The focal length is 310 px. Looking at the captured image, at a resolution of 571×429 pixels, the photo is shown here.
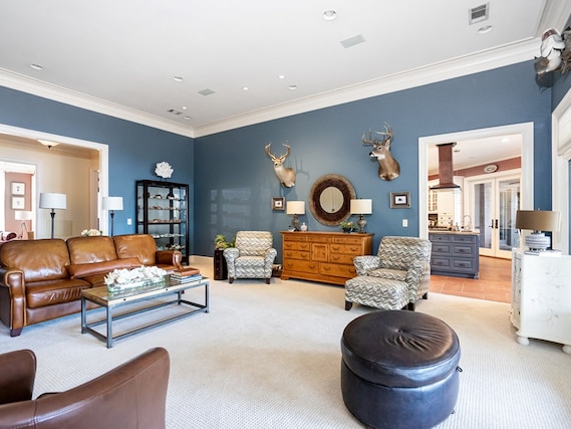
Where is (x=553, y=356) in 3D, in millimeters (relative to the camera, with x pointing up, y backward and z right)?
(-1218, -2653, 2307)

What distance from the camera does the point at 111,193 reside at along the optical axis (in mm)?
6256

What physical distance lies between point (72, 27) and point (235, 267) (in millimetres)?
3943

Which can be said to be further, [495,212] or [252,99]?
[495,212]

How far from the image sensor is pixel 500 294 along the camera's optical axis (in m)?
4.62

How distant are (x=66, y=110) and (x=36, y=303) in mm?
3860

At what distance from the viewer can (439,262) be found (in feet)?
20.2

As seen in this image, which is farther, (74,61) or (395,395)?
(74,61)

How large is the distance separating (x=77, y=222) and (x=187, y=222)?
3.10m

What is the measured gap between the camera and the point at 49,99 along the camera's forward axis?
5374 millimetres

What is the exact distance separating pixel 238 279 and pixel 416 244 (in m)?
3.19

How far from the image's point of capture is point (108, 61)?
14.6 feet

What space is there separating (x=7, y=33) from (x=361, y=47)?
435 cm

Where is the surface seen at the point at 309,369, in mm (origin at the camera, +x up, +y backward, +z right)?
(-1221, -2450, 191)

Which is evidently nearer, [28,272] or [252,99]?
[28,272]

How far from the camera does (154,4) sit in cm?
324

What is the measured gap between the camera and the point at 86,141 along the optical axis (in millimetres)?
5879

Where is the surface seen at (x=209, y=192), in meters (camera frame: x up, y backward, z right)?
(0.54, -7.57, -1.86)

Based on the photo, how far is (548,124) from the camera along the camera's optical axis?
12.7ft

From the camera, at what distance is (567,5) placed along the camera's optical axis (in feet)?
9.94

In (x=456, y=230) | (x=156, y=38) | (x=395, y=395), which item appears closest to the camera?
(x=395, y=395)

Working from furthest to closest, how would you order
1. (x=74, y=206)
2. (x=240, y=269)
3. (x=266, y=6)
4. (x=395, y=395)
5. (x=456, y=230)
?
(x=74, y=206)
(x=456, y=230)
(x=240, y=269)
(x=266, y=6)
(x=395, y=395)

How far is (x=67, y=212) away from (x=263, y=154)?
531 cm
